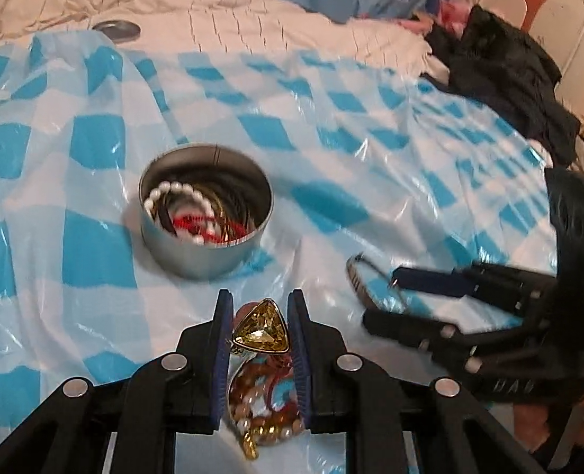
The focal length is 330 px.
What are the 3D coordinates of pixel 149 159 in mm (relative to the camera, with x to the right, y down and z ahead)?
(-128, -69, 268)

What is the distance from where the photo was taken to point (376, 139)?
440mm

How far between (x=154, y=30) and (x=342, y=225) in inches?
22.22

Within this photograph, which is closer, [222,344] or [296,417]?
[222,344]

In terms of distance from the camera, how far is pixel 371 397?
0.07 metres

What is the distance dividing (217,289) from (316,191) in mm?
127

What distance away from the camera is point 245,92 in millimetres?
425

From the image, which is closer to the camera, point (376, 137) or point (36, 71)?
point (36, 71)

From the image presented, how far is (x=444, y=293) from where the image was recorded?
0.701 ft

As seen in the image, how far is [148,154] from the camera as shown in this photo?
0.27 meters

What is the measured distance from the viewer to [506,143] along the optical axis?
0.68m

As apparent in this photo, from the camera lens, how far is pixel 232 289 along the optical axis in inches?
9.36

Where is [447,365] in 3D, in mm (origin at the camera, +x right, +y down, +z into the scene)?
(76, 62, 137)

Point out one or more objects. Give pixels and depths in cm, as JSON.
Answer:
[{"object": "black garment", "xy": [508, 69], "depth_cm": 70.9}, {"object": "blue-and-white checked plastic sheet", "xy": [9, 211], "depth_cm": 16.4}]

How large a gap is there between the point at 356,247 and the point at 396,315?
131 mm

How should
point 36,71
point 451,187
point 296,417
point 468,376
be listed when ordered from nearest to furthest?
point 468,376
point 296,417
point 36,71
point 451,187

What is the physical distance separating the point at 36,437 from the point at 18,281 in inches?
6.79

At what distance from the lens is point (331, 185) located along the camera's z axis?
30.4cm
